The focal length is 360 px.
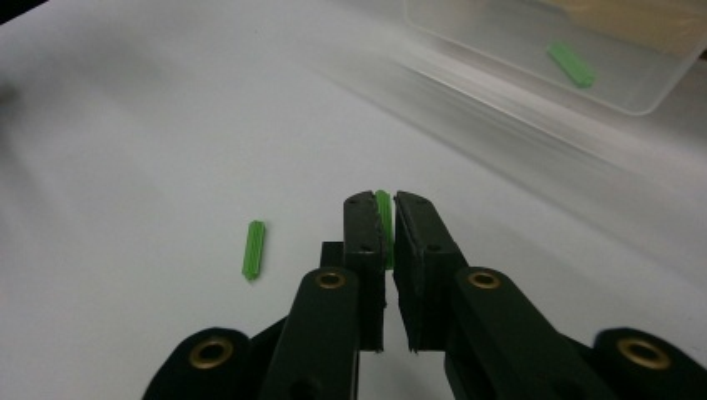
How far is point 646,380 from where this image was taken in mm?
49

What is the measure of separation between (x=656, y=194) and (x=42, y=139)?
0.320 m

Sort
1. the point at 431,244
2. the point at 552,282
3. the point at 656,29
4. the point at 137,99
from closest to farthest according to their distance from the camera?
the point at 431,244, the point at 552,282, the point at 656,29, the point at 137,99

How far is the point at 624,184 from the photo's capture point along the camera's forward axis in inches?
5.63

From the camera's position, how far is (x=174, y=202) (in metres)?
0.178

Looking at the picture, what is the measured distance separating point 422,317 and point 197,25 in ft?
0.873

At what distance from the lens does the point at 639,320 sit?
118 millimetres

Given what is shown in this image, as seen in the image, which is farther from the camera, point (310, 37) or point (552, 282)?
point (310, 37)

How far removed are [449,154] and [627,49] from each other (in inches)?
4.24

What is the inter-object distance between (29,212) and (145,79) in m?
0.103

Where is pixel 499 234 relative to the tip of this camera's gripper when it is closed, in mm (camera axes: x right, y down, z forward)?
(49, 7, 29)

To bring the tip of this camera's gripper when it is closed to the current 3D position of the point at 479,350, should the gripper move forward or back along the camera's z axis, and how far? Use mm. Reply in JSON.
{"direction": "back", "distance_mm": 55}

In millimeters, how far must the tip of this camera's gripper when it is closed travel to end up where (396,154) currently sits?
65

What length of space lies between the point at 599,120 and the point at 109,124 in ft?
0.864

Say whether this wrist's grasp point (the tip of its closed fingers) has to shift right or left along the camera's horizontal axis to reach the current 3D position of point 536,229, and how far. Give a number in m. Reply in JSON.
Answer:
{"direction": "right", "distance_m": 0.062}

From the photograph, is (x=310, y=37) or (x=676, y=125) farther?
(x=310, y=37)

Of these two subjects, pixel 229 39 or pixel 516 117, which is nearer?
pixel 516 117

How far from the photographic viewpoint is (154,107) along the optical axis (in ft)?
0.716

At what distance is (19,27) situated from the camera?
0.977 feet

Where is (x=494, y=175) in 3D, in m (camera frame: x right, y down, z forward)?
(0.061, -0.010, 0.155)

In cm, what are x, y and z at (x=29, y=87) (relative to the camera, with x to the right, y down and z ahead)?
(-22.6, -7.8, 25.2)

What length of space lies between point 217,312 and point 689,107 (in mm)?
217

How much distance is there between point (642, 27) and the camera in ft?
0.586

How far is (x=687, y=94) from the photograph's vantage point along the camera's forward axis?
15.9cm

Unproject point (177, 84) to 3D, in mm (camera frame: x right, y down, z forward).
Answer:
(-110, -72, 226)

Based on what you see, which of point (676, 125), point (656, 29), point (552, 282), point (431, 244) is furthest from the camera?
point (656, 29)

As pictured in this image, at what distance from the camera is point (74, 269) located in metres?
0.167
